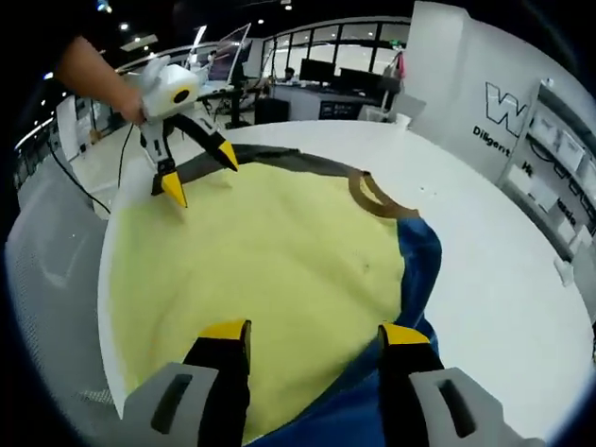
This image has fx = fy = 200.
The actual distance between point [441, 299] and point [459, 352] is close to 7.1 cm.
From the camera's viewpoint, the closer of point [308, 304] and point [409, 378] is point [409, 378].
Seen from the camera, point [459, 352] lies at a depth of 12.6 cm.
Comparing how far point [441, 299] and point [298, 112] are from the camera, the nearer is point [441, 299].
